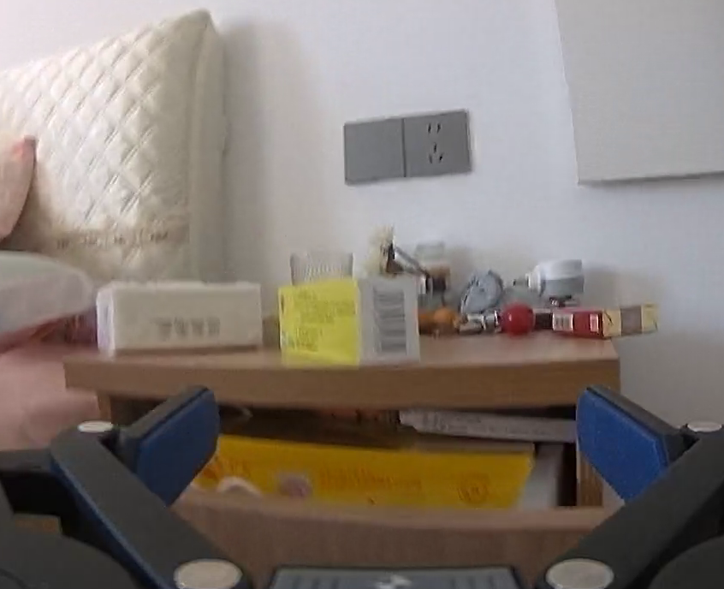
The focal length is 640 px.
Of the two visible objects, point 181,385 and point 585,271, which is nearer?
point 181,385

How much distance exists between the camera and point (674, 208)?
28.78 inches

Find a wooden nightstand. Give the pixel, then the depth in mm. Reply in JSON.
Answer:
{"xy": [350, 375], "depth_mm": 376}

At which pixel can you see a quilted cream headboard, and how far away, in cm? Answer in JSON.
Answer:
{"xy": [86, 157], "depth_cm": 85.0}

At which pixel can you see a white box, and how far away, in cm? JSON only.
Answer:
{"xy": [181, 318], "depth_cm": 52.1}

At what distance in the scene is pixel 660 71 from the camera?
2.334ft

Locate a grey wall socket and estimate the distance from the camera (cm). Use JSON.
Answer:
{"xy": [414, 144], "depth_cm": 84.0}

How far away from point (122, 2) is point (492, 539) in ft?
3.66

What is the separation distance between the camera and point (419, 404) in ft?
1.19

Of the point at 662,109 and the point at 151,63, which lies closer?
the point at 662,109

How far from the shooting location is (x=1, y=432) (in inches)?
18.77

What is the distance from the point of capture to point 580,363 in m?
0.33

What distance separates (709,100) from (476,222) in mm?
348

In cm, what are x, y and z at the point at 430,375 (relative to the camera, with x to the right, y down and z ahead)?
(3.9, 4.6, 35.9)

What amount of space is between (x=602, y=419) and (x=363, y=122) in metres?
0.80

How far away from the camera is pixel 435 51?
0.83 meters

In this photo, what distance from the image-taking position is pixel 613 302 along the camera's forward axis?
0.76m

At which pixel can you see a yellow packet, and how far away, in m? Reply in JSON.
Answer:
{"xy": [376, 468], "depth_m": 0.415}

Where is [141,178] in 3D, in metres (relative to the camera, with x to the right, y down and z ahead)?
(-0.301, -0.153, 0.820)

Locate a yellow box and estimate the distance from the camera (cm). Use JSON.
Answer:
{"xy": [347, 322], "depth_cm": 38.7}

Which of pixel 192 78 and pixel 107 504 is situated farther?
pixel 192 78

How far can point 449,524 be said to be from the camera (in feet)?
0.58

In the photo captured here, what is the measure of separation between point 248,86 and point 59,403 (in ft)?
1.86
